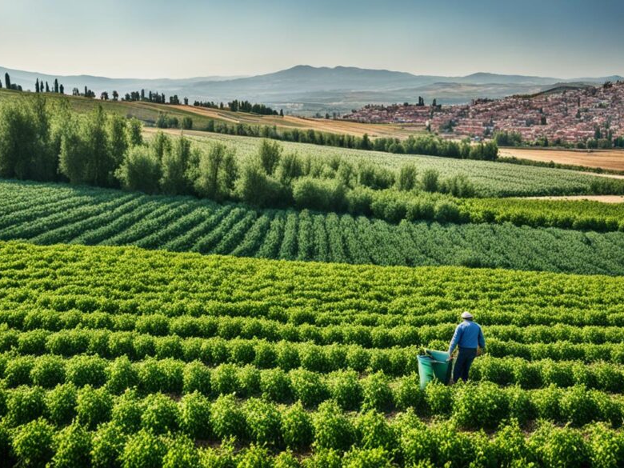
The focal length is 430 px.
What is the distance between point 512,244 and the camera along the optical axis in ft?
131

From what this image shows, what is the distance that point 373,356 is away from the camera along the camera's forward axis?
15844 millimetres

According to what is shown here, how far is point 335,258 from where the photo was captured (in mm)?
34451

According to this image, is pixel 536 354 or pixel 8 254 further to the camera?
pixel 8 254

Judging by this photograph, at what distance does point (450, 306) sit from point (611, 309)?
804 centimetres

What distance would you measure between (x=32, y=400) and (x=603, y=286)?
1155 inches

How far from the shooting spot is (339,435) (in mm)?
11646

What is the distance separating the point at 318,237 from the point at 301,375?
25288 millimetres

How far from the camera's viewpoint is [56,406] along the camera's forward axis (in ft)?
40.5

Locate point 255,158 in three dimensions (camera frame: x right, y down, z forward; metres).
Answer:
(-7.13, -9.56, 54.43)

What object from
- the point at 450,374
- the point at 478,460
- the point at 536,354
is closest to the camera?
the point at 478,460

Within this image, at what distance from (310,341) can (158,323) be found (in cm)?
652

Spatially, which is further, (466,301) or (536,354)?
(466,301)

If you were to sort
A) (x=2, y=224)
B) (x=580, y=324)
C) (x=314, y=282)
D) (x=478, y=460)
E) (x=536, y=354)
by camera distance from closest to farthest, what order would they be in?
1. (x=478, y=460)
2. (x=536, y=354)
3. (x=580, y=324)
4. (x=314, y=282)
5. (x=2, y=224)

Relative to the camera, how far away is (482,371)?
15.3m

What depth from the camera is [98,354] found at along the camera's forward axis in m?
15.5

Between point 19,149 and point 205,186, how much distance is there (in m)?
24.6

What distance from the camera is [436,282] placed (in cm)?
2526

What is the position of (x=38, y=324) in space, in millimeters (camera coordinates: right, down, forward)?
(-11477, 3796, 17877)

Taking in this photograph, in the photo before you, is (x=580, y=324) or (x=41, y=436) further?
(x=580, y=324)

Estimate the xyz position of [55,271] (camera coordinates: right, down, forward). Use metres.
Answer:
(-14.29, 2.10, 23.74)

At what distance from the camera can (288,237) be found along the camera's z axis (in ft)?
125

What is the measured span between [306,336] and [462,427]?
687 cm
